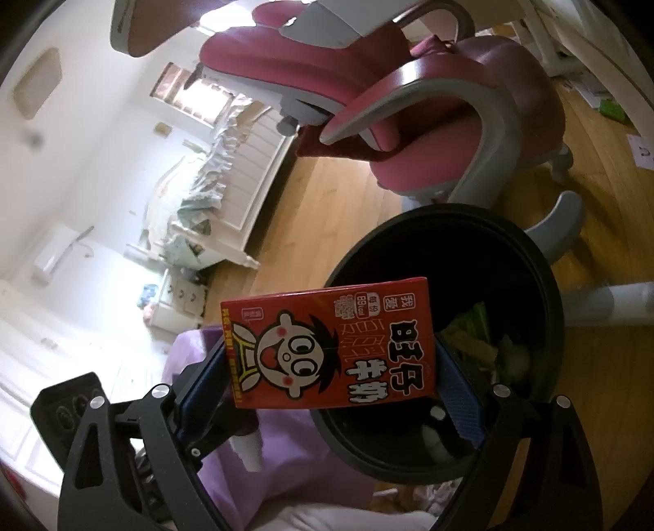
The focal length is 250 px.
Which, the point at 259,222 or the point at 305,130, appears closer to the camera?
the point at 305,130

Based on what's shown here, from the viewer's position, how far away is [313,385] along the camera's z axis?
10.3 centimetres

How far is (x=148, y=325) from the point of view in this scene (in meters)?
2.434

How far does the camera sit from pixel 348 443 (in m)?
0.207

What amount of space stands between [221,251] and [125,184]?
278.4 cm

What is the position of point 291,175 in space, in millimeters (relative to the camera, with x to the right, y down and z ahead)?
(-317, -855, 2082)

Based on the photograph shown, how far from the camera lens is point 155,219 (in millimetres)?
2988

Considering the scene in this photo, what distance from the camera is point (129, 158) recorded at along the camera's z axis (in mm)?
2733

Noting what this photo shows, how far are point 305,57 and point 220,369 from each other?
1.245ft

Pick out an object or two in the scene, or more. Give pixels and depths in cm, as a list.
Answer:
- red rectangular carton [331,347]: 10.5 cm

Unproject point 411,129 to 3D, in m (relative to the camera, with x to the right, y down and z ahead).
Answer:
(0.142, -0.244, 0.365)

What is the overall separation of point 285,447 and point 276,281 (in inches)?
50.35

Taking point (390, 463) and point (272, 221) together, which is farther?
point (272, 221)

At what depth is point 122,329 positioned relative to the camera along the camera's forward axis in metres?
2.132

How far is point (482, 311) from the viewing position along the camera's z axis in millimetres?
358

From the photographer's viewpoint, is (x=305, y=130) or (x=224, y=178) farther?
(x=224, y=178)

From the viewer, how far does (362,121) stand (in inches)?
10.16

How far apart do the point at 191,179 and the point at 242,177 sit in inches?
89.30
